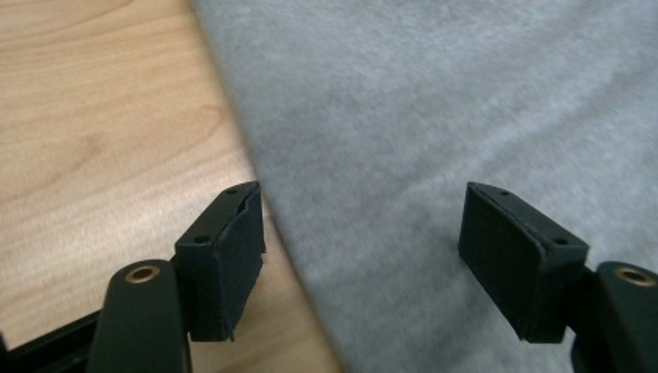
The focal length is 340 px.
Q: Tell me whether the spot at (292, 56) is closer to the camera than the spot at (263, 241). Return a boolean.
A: false
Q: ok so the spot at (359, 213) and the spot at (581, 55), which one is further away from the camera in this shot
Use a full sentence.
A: In this photo, of the spot at (359, 213) and the spot at (581, 55), the more distant one is the spot at (581, 55).
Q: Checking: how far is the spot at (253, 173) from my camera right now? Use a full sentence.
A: The z-distance from the camera to the spot at (253, 173) is 4.6 inches.
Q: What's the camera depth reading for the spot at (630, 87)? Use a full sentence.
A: The z-distance from the camera to the spot at (630, 87) is 6.2 inches.
